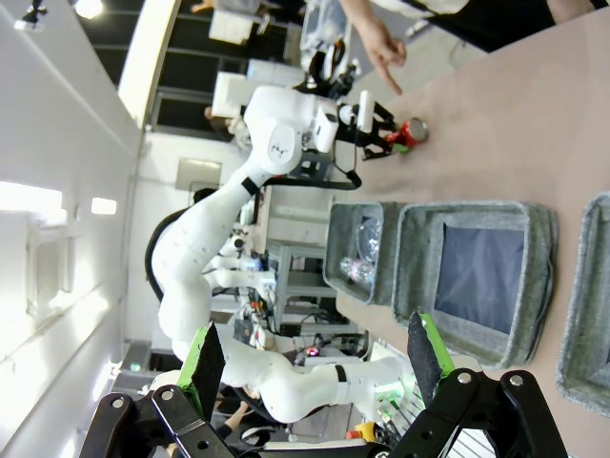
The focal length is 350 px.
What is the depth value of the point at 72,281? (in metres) roughly 2.83 metres
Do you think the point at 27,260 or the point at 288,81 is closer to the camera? the point at 27,260
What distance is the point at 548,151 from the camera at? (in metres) roughly 0.40 metres
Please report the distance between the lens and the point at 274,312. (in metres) roughly 2.21 metres
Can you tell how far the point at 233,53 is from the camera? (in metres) roughly 5.41 metres
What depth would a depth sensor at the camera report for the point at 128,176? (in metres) roughly 4.98 metres
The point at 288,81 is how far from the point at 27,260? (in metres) roughly 4.32 metres
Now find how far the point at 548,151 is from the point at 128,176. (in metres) roughly 5.60 metres
